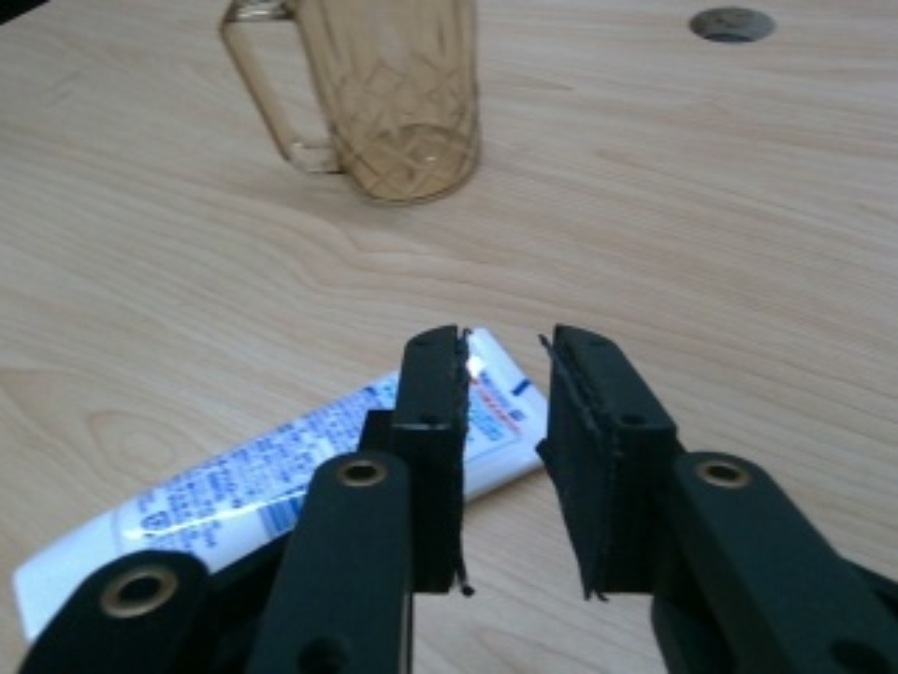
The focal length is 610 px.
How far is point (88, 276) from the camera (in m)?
0.283
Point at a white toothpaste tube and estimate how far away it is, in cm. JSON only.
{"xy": [225, 506], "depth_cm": 16.6}
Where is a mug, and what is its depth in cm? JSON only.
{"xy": [391, 49], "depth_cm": 24.5}
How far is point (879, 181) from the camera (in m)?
0.268
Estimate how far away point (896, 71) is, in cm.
32.2
